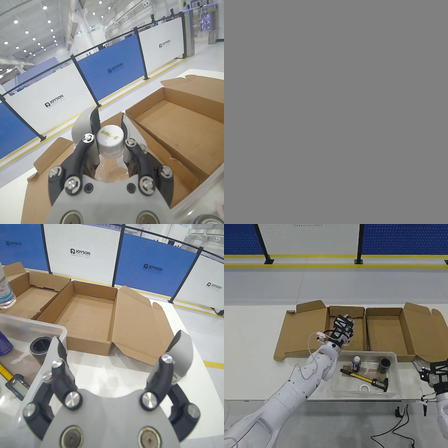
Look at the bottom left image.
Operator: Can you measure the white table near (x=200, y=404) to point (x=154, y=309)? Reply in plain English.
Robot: About 16.1 inches apart.
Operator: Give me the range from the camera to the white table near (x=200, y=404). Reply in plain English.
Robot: It's about 10.1 inches away.
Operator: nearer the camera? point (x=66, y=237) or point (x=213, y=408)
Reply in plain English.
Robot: The closer one is point (x=213, y=408).
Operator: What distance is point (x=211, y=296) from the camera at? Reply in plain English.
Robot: Approximately 84.8 inches.
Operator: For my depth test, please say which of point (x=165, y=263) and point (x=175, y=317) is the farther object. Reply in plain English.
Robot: Point (x=165, y=263), it's more distant.
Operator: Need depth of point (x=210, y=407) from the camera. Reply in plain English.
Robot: 10.0 inches from the camera.
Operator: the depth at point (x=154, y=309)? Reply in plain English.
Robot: 20.1 inches.
